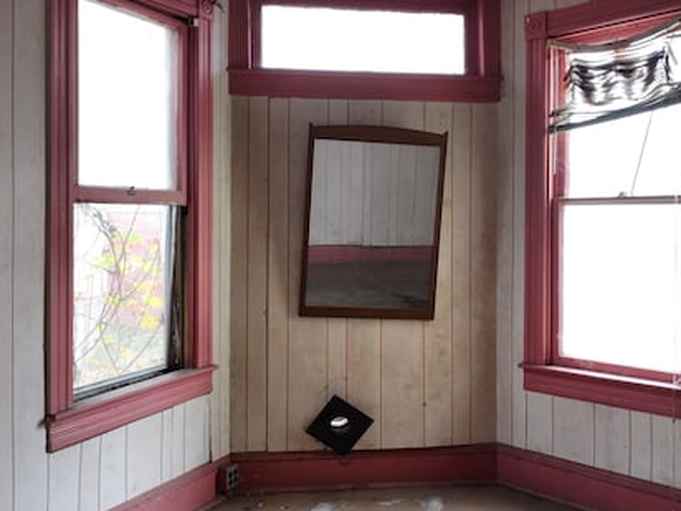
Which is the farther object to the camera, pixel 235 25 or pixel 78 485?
pixel 235 25

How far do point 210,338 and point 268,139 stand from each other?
994 millimetres

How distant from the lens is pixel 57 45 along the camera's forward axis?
2471mm

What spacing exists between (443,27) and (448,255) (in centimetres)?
117

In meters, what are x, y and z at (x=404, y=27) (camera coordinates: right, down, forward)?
(0.32, -1.15, 3.49)

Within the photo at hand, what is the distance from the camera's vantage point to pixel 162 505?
3074 mm

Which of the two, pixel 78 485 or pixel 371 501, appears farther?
pixel 371 501

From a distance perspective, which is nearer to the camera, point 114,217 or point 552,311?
point 114,217

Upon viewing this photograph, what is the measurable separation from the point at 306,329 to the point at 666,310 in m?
1.66

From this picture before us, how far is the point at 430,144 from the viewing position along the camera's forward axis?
345cm

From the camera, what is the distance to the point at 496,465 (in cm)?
361

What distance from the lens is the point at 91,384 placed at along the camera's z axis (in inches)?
110

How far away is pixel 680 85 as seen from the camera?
9.45 feet

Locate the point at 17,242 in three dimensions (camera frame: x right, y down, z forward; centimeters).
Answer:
(-108, -5, 238)

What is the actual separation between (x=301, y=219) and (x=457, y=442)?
1.38m

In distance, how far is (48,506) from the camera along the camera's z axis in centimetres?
252

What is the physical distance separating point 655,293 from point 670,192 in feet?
1.46

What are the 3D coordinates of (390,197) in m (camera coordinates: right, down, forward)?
(0.25, -0.29, 3.45)

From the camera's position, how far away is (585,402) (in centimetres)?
323

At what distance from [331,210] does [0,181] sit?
1548 mm

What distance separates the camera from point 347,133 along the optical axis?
11.2 ft
